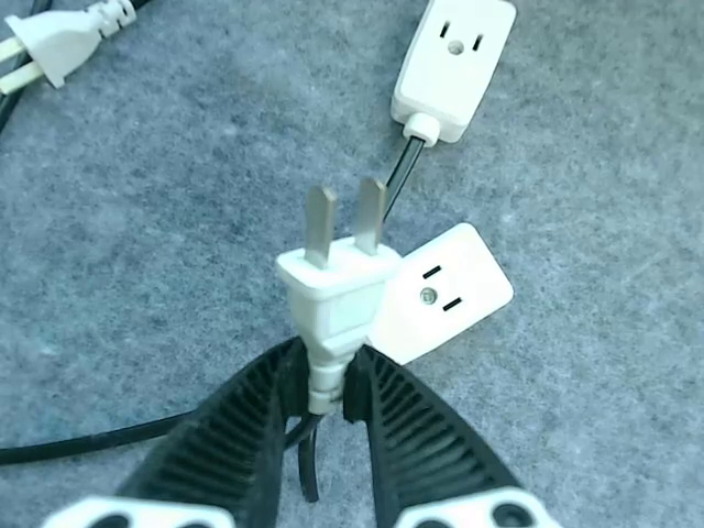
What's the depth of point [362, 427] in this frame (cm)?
16.4 centimeters.
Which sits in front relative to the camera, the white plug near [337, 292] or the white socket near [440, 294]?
The white plug.
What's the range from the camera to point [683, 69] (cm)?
19.0 centimeters.
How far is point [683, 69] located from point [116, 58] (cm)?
21.0 centimeters.
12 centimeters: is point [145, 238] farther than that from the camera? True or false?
True.
